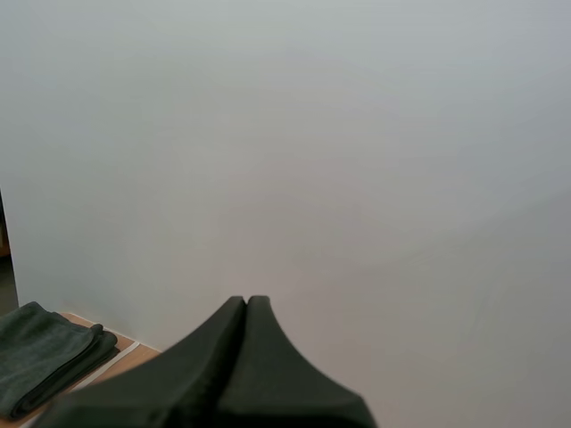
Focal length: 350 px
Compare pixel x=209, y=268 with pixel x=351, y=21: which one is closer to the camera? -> pixel x=351, y=21
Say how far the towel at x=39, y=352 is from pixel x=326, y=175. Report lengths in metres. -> 0.53
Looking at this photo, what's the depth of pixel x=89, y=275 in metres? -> 0.64
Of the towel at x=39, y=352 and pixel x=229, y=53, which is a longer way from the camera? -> towel at x=39, y=352
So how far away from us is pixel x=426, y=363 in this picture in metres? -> 0.45
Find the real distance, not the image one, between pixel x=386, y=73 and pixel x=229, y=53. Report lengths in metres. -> 0.20
